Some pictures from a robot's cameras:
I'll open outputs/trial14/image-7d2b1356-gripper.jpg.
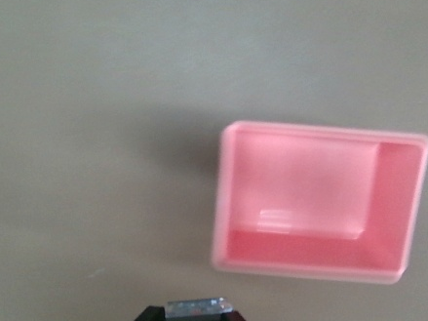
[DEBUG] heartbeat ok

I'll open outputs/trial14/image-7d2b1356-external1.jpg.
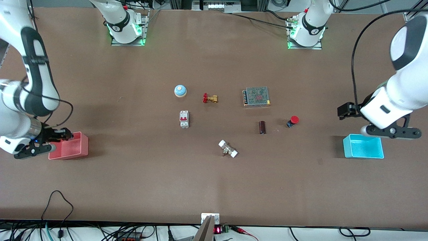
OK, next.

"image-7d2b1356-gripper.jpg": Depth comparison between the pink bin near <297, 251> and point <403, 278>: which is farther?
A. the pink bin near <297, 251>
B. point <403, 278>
B
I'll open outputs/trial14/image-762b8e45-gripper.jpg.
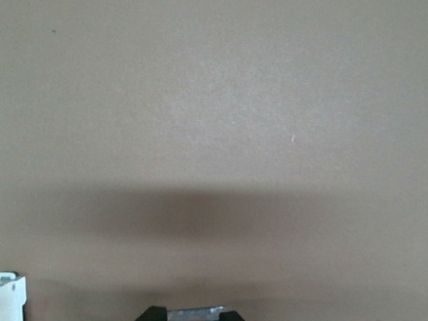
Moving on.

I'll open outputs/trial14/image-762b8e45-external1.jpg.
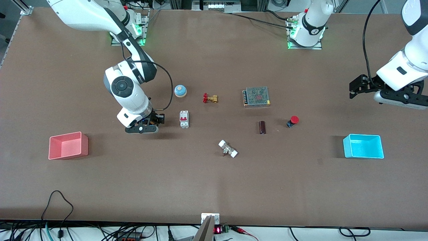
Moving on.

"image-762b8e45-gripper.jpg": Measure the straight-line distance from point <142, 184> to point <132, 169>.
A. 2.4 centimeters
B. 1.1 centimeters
B
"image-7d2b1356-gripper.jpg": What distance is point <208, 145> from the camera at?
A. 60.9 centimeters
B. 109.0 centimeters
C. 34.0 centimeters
C
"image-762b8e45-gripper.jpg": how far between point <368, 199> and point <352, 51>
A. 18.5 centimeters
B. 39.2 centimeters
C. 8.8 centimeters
C
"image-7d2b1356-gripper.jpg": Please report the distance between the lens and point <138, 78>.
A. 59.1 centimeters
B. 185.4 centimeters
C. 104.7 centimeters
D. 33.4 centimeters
D
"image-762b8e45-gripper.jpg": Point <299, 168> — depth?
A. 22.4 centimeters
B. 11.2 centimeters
A
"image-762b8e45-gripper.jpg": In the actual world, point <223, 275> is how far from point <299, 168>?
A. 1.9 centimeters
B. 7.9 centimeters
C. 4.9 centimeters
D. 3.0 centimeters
B
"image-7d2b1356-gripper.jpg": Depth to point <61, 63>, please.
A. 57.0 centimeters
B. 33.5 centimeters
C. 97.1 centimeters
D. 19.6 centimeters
B
